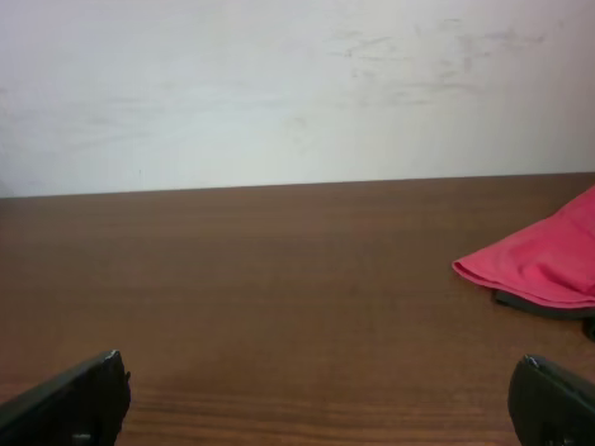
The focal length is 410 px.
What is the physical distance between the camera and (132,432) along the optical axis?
0.938 ft

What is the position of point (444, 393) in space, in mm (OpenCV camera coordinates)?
(103, 119, 281)

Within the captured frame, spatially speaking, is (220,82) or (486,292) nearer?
(486,292)

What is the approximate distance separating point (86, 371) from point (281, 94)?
0.539 m

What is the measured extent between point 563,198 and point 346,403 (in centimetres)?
41.2

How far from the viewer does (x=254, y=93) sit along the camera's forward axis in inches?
22.89

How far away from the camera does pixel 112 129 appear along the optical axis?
2.090 ft

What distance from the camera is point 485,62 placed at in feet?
1.713

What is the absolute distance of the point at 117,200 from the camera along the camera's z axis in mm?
655

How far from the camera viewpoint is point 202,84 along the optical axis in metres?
0.585

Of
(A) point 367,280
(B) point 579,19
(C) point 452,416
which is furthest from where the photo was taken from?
(B) point 579,19

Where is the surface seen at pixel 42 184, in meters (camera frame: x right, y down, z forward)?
(-0.423, -0.064, 0.702)

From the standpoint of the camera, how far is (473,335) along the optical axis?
1.066 ft

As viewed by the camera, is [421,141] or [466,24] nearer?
[466,24]

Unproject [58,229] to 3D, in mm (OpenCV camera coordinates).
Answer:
(-332, 10, 589)

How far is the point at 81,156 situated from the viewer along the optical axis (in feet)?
2.186

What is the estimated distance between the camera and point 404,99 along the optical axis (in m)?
0.559

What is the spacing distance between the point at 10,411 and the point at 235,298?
341mm

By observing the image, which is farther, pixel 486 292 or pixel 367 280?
pixel 367 280

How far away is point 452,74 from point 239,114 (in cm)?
29.9

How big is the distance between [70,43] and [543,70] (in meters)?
0.640

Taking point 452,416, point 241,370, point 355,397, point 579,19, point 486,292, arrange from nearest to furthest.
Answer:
point 452,416
point 355,397
point 241,370
point 486,292
point 579,19

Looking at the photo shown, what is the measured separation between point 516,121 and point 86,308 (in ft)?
1.895
